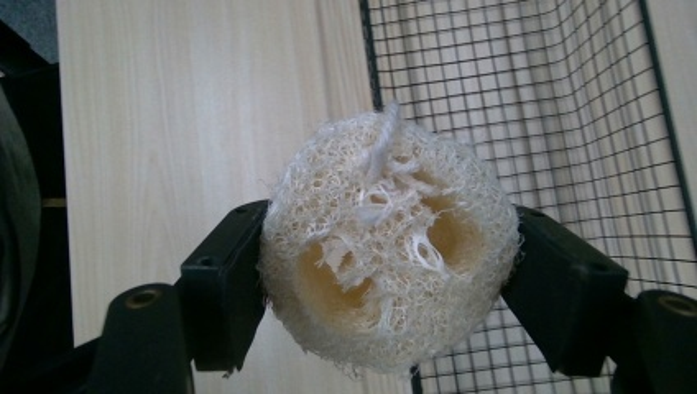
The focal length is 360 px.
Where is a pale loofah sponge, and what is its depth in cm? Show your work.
Pixel: (390, 235)
Endpoints: (320, 356), (446, 138)
Apparent size = sqrt((446 - 320)^2 + (356 - 138)^2) = 252 px
True size ≈ 5.1 cm
Depth = focal length * true size / apparent size = 360 * 5.1 / 252 = 7.3 cm
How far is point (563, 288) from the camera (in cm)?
6.7
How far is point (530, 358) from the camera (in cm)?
24.4
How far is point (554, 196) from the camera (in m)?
0.252
